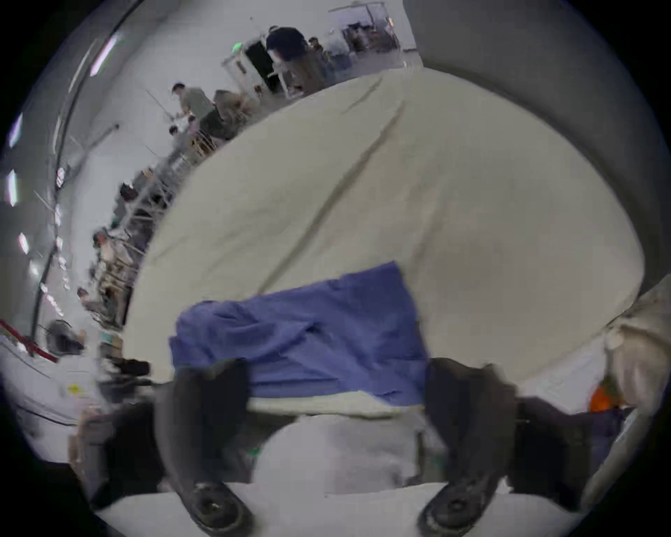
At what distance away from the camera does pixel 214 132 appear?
3.316m

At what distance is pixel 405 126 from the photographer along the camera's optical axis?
1.309 ft

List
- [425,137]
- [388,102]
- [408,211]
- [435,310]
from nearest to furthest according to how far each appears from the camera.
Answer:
[435,310], [408,211], [425,137], [388,102]

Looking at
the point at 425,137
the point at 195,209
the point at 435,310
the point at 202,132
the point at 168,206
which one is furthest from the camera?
the point at 202,132

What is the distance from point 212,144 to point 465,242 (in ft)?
18.241

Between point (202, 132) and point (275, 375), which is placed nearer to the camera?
point (275, 375)

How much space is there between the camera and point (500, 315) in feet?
0.591

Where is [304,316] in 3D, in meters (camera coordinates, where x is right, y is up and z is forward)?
(-0.042, -0.065, 0.265)

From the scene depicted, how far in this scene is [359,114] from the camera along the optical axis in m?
0.512

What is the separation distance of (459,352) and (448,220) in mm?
183

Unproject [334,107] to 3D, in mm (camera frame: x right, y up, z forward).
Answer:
(-3, 652, 630)

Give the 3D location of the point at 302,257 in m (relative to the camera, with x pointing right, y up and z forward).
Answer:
(-0.056, 0.019, 0.333)

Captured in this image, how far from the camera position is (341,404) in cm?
21.1

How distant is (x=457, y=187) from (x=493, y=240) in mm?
110

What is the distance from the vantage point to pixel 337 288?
26.6 centimetres

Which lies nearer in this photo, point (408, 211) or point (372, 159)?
point (408, 211)

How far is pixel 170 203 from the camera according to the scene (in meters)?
1.110

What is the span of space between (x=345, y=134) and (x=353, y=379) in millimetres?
569

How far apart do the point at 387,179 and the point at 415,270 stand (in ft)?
0.623

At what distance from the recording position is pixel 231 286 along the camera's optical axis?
0.378 metres

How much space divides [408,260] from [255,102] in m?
6.707

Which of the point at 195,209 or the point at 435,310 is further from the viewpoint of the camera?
the point at 195,209

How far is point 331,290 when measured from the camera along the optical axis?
26.9cm
